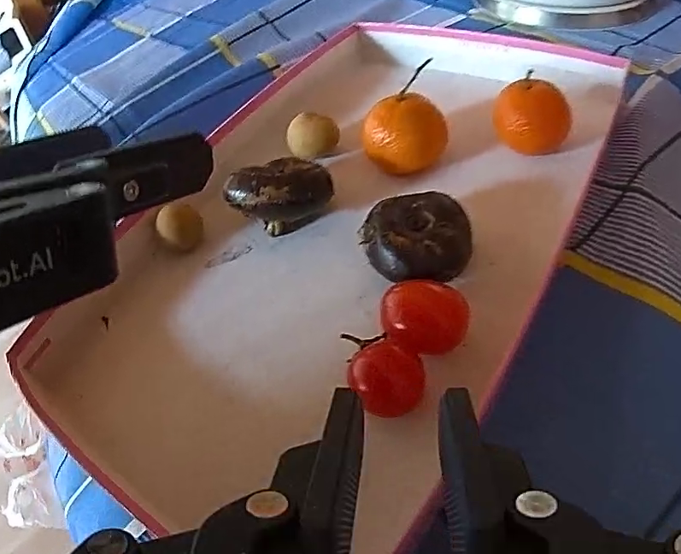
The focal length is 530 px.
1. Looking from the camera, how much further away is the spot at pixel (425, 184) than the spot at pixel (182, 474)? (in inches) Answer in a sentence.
The gap is 2.7 in.
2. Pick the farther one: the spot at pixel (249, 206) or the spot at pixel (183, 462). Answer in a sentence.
The spot at pixel (249, 206) is farther.
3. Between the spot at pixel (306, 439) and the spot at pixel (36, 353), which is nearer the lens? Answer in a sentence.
The spot at pixel (306, 439) is closest.
